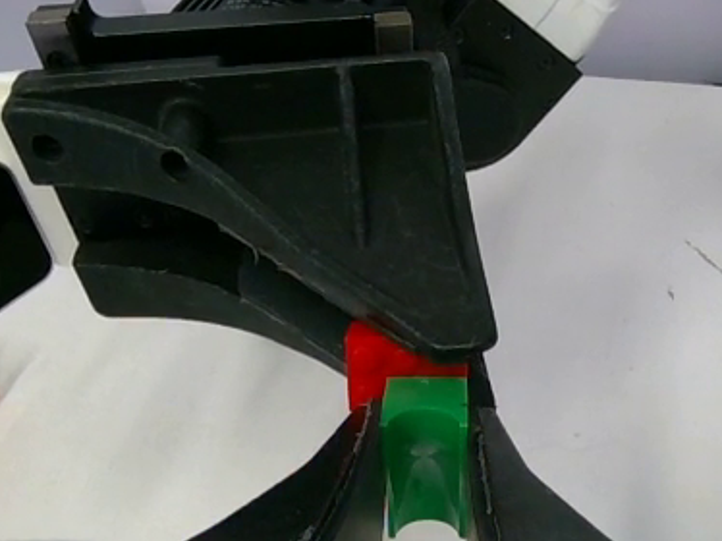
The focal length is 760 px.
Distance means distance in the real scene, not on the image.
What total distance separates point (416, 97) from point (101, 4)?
76.4cm

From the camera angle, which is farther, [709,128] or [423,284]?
[709,128]

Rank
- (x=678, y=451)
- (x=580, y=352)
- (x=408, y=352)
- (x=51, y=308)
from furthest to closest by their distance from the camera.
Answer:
1. (x=51, y=308)
2. (x=580, y=352)
3. (x=678, y=451)
4. (x=408, y=352)

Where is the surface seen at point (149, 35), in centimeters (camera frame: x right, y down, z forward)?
(-5.0, -5.6, 19.5)

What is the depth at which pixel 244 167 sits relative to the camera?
0.18 metres

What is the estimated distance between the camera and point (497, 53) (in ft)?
0.89

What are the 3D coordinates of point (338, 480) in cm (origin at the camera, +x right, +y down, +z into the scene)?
(-0.3, 2.8, 10.1)

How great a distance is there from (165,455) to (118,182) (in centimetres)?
35.5

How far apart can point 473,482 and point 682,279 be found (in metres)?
0.48

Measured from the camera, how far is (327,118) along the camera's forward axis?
0.18 m

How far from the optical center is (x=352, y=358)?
0.503ft

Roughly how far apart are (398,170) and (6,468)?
0.45 m

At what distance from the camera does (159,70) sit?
0.617ft

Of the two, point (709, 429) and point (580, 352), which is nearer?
point (709, 429)

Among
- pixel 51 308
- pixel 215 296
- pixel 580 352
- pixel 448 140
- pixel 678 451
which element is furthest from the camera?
pixel 51 308

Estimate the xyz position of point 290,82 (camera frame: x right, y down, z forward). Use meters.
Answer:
(-0.015, -0.043, 0.180)

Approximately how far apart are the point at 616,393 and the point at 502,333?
3.57 inches

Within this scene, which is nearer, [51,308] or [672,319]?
[672,319]

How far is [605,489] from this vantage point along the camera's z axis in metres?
0.42

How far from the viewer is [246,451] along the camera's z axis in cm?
49.3

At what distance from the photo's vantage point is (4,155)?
217 millimetres

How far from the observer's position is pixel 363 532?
8.4 cm

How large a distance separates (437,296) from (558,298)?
40.8 cm
